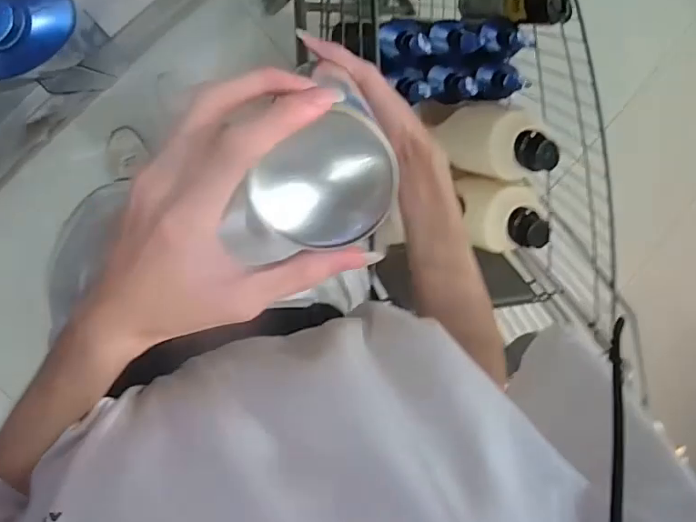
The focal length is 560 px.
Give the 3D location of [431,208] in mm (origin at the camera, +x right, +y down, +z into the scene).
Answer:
(71, -44, 470)

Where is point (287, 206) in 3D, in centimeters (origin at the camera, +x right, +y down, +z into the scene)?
(-2.5, -2.3, 23.4)

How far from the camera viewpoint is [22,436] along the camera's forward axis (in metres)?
0.305

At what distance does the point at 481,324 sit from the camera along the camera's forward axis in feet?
1.507

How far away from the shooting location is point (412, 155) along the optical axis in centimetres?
47.1

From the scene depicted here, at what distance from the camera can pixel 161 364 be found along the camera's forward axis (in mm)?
361

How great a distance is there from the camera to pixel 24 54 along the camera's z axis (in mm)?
305

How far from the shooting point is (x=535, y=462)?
0.252 meters

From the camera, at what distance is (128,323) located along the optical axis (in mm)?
259

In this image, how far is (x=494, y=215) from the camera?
32.43 inches

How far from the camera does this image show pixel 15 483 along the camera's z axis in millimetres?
300
